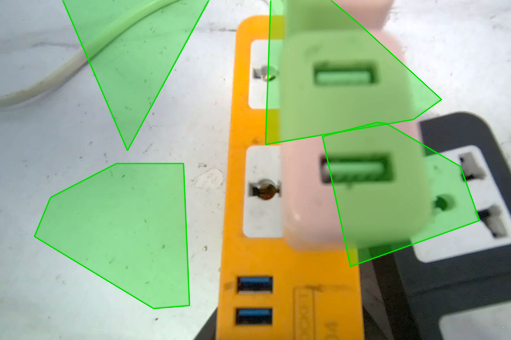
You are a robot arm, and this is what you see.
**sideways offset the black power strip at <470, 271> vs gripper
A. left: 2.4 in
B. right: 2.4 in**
B

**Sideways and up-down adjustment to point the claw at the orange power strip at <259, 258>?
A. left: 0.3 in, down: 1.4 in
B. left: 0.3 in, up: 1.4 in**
B

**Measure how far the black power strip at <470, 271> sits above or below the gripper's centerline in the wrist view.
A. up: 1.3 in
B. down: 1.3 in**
A

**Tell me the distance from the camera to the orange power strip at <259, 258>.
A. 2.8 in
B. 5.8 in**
A

